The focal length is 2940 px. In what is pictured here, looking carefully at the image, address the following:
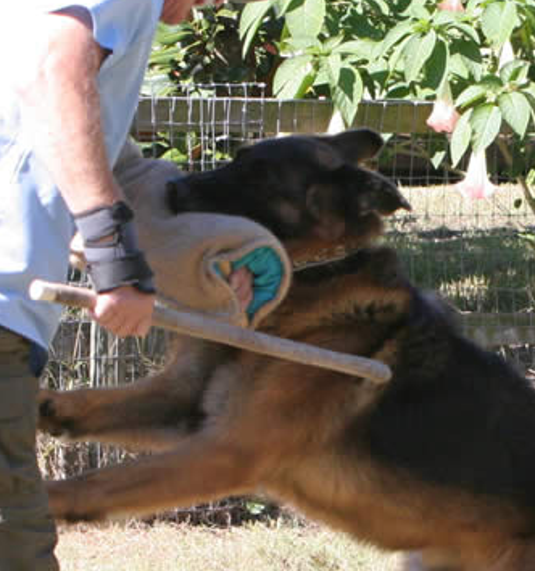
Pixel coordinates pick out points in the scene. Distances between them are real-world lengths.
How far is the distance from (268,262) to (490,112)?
5.27 metres

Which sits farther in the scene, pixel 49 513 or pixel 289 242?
pixel 289 242

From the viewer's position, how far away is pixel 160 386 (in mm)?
8269

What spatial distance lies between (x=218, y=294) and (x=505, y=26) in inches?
220

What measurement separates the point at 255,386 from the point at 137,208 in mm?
615

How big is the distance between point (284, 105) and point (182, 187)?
5.87 meters

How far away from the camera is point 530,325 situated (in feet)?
48.2

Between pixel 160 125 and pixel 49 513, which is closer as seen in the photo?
pixel 49 513

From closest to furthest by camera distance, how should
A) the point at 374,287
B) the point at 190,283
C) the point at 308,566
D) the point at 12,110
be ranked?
1. the point at 12,110
2. the point at 190,283
3. the point at 374,287
4. the point at 308,566

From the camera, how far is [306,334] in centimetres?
849

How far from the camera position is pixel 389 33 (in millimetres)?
13234

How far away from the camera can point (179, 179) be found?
8093 mm

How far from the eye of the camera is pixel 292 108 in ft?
45.6

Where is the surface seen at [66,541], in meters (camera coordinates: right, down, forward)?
(-0.98, 1.25, 14.37)

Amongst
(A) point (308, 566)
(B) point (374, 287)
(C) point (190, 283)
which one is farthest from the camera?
(A) point (308, 566)

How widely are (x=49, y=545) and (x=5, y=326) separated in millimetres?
578

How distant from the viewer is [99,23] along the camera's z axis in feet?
18.6

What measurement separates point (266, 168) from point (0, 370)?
2.60 metres

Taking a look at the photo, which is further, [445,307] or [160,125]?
[160,125]

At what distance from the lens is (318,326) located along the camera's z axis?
846 centimetres

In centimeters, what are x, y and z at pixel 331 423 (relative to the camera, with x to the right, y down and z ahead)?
(17, 38, 807)

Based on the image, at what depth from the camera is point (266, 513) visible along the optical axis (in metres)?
14.8

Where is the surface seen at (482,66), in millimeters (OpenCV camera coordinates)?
(940, -954, 12884)
